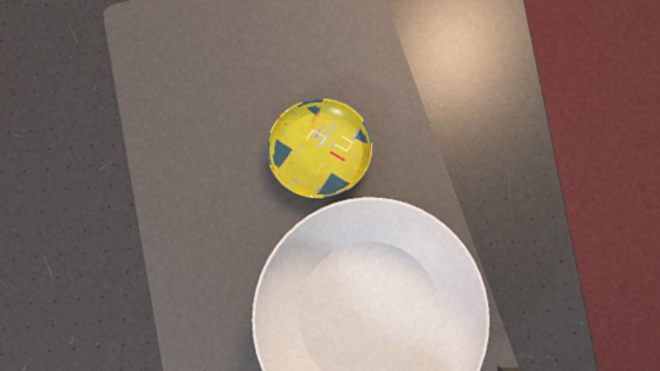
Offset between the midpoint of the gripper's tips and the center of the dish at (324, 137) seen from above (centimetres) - 16.1 cm
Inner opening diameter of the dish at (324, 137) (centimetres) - 8.5 cm
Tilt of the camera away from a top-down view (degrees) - 16°
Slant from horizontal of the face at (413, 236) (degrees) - 44°
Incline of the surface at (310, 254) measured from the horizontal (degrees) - 40°
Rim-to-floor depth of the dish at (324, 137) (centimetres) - 1.1 cm
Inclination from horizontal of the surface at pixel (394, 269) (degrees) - 0°
